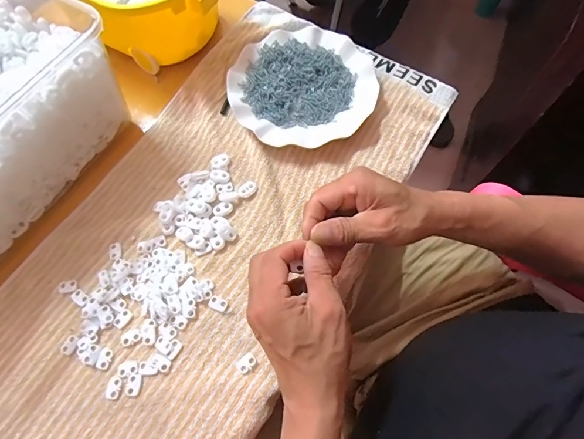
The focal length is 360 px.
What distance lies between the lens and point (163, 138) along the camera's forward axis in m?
0.452

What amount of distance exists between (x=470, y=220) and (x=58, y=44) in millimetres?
417

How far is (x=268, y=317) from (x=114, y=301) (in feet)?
0.633

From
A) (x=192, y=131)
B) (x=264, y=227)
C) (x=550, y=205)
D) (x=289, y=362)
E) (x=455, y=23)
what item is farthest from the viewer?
(x=455, y=23)

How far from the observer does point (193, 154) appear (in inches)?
17.33

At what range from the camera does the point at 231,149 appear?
0.442 metres

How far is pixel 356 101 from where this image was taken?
45.0 cm

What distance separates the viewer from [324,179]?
0.421m

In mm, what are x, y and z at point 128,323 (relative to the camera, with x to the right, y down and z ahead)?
(-163, 104, 362)

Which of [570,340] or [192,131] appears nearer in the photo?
[570,340]

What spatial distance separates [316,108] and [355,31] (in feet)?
2.732

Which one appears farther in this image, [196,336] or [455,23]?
[455,23]

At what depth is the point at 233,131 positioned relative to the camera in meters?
0.453

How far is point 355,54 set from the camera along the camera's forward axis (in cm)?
47.5

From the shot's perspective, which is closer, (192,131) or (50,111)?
(50,111)

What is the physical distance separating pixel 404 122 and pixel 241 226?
23.8 cm

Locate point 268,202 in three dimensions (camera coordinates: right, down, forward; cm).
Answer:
(-2.6, -1.9, 40.7)

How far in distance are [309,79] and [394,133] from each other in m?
0.129

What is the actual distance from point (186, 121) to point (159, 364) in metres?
0.285

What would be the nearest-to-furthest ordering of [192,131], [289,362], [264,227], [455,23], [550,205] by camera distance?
[289,362], [550,205], [264,227], [192,131], [455,23]

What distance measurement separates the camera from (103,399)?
0.336 metres

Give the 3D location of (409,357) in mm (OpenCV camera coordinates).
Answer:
(114, 133, 350)

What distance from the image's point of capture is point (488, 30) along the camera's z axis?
130.2 centimetres
